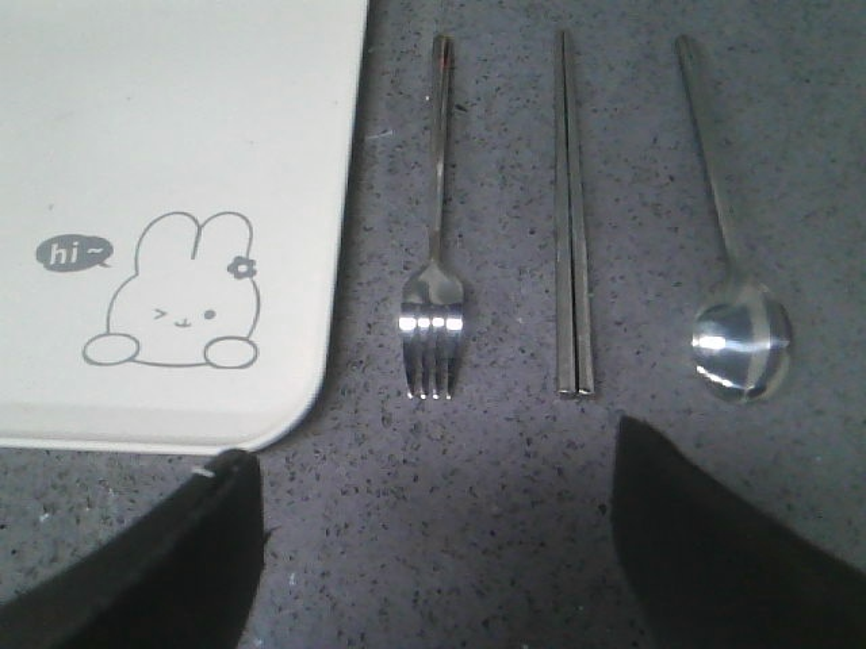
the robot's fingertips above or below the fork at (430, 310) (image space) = Below.
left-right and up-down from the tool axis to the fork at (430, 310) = 3 millimeters to the left, 22 millimeters down.
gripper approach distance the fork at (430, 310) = 149 millimeters.
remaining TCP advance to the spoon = 143 millimeters.
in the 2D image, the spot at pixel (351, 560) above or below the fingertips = Below.
